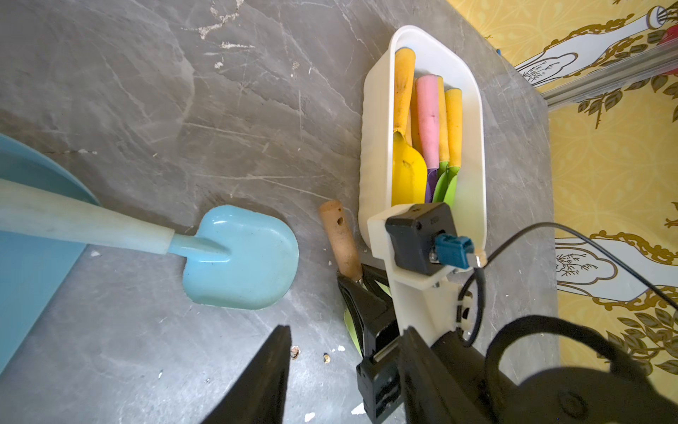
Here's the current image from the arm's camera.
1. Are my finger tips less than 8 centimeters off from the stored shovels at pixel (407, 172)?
No
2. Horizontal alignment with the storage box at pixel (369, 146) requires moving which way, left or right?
Right
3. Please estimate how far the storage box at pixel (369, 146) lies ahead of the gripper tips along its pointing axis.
Approx. 19.0 centimeters
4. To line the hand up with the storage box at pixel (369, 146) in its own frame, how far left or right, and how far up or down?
3.2 centimeters right / 2.7 centimeters up
